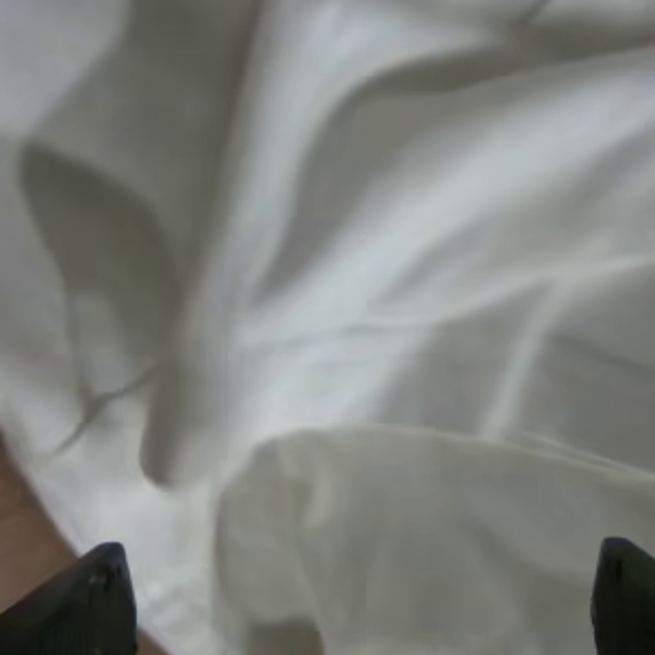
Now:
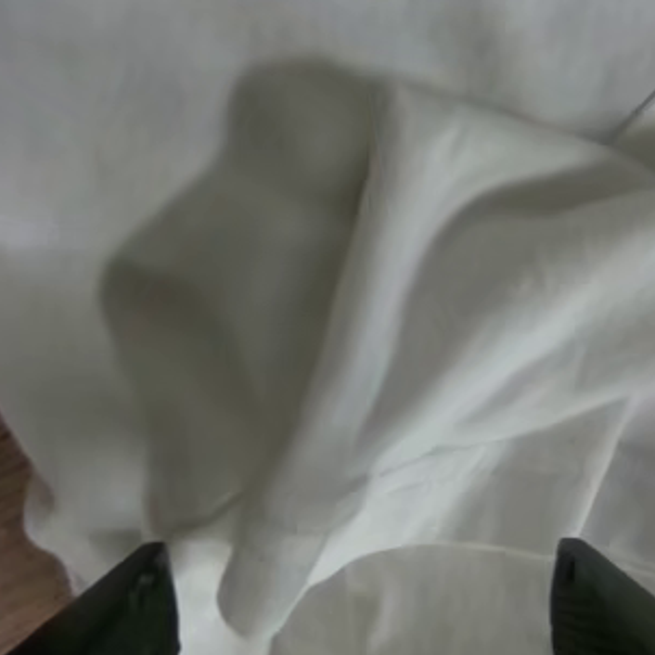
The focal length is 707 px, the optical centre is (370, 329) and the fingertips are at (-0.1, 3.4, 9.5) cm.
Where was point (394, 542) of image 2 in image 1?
[320, 419]
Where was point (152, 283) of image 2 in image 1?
[67, 160]
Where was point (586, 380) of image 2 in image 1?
[498, 258]
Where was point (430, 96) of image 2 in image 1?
out of view
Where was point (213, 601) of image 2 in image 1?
[135, 462]
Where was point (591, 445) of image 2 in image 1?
[511, 330]
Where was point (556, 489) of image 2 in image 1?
[477, 372]
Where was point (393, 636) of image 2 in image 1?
[331, 517]
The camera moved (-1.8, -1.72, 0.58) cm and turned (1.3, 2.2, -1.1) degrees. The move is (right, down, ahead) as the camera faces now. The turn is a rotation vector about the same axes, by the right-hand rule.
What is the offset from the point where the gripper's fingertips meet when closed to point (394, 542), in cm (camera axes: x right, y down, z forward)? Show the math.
Match in image 1: (320, 419)
Lens distortion: small
Corrected for the turn = (320, 419) rotated by (-1.3, -2.2, 1.1) degrees = (291, 434)
Parallax in y = 434 − 542 = -108 px
Pixels from centre = 434 − 329 = 105 px
Depth = (focal length × move down − pixels from centre × move ahead) ÷ parallax = (707 × (-1.72) − 105 × 0.58) ÷ (-108) = (-1216.04 − 60.9) ÷ (-108) = -1276.94 ÷ (-108) = 11.8 cm
Right of the camera = (x − centre x) × depth ÷ focal length = (394 − 370) × 11.8 ÷ 707 = 0.4 cm
Down from the camera = (y − centre y) × depth ÷ focal length = (542 − 329) × 11.8 ÷ 707 = 3.6 cm
Offset = (right, down, depth) − fingertips = (0.4, 3.6, 11.8) − (-0.1, 3.4, 9.5) = (0.5, 0.2, 2.3) cm
Would the fingertips close on that exact spot? no
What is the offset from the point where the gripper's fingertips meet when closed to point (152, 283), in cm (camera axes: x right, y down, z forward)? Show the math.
Match in image 1: (67, 160)
Lens distortion: small
Corrected for the turn = (67, 160) rotated by (-1.3, -2.2, 1.1) degrees = (39, 168)
Parallax in y = 168 − 283 = -115 px
Pixels from centre = 168 − 329 = -161 px
Depth = (focal length × move down − pixels from centre × move ahead) ÷ parallax = (707 × (-1.72) − (-161) × 0.58) ÷ (-115) = (-1216.04 − (-93.38)) ÷ (-115) = -1122.66 ÷ (-115) = 9.8 cm
Right of the camera = (x − centre x) × depth ÷ focal length = (152 − 370) × 9.8 ÷ 707 = -3.0 cm
Down from the camera = (y − centre y) × depth ÷ focal length = (283 − 329) × 9.8 ÷ 707 = -0.6 cm
Offset = (right, down, depth) − fingertips = (-3.0, -0.6, 9.8) − (-0.1, 3.4, 9.5) = (-2.9, -4.0, 0.3) cm
Would the fingertips close on that exact spot? no
